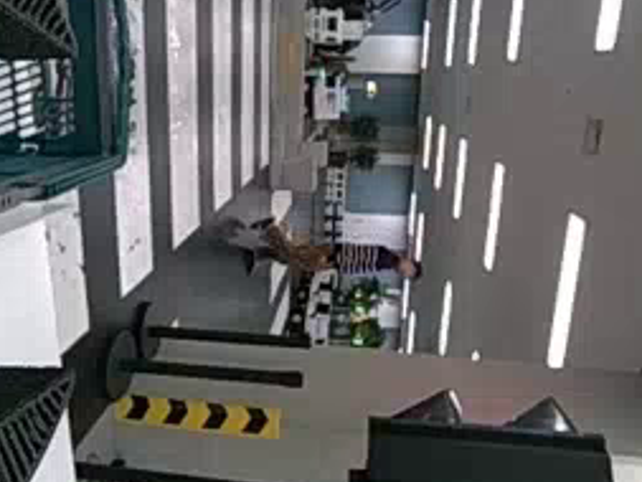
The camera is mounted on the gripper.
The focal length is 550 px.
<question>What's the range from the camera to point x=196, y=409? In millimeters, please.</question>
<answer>roughly 2561 mm</answer>
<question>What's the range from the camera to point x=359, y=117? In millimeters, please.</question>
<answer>roughly 11829 mm</answer>
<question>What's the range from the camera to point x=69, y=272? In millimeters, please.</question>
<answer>roughly 2076 mm</answer>
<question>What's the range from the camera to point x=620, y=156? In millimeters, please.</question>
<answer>roughly 3510 mm</answer>
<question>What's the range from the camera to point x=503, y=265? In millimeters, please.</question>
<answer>roughly 5961 mm</answer>
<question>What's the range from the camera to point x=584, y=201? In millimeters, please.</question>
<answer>roughly 4018 mm</answer>
